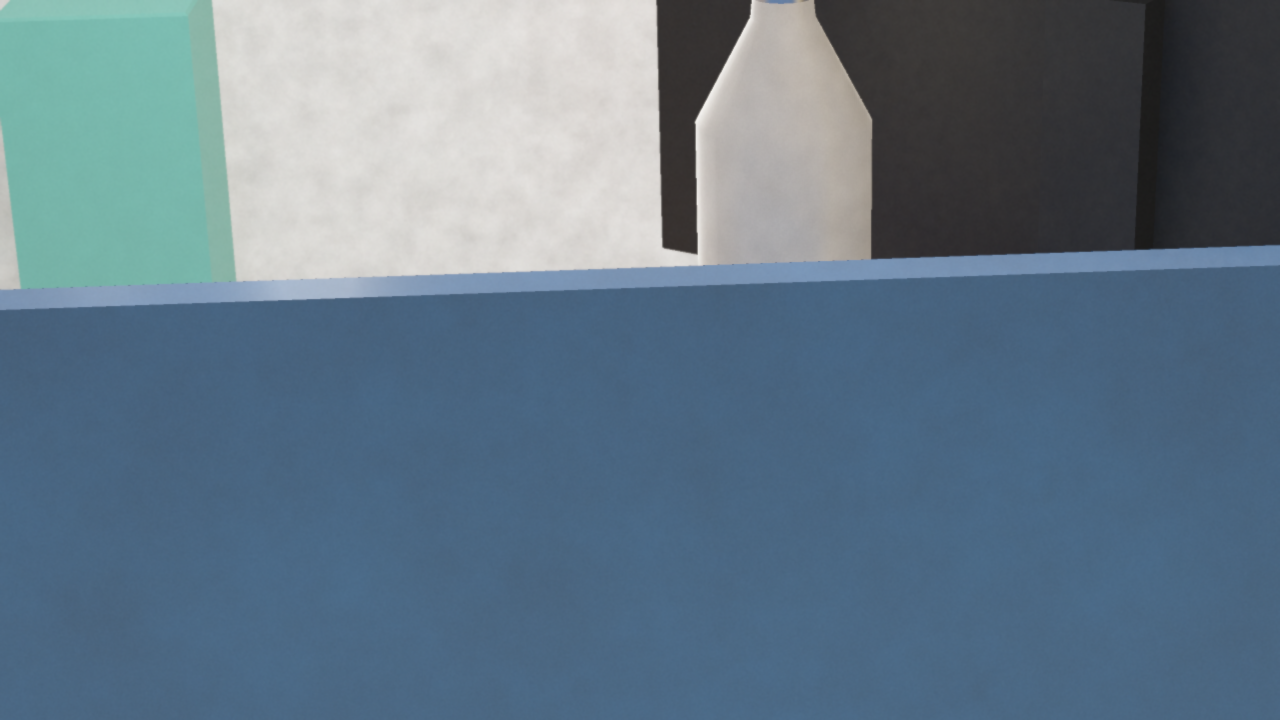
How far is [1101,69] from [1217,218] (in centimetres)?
10.1

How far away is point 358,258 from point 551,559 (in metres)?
3.15

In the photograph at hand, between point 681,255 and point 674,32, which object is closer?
point 674,32

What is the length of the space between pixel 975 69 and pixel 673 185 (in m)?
0.22

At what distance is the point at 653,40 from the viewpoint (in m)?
3.88

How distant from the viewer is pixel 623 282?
2.584ft

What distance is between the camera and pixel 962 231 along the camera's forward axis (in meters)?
1.39

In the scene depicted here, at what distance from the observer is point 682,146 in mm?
1484

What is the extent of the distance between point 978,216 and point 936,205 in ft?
0.09

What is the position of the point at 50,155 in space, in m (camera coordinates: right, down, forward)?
(-0.747, -0.259, 3.165)

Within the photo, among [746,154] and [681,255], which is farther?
[681,255]

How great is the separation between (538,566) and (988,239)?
62.7cm

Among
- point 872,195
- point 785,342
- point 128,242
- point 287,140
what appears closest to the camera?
point 785,342

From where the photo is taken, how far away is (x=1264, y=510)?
0.82 meters

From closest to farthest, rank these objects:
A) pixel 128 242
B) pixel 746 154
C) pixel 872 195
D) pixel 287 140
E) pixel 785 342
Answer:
1. pixel 785 342
2. pixel 746 154
3. pixel 872 195
4. pixel 128 242
5. pixel 287 140

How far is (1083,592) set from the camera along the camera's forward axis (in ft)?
2.71

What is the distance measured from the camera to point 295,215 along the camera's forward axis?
3885 millimetres

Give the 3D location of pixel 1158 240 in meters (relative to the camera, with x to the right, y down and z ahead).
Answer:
(0.275, -0.063, 1.326)

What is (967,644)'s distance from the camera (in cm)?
83.0

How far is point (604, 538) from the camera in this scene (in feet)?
2.66

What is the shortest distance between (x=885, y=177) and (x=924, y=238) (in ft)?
0.13

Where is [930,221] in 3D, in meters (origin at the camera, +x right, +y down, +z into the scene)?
(0.163, -0.078, 1.402)

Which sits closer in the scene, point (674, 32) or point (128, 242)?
point (674, 32)
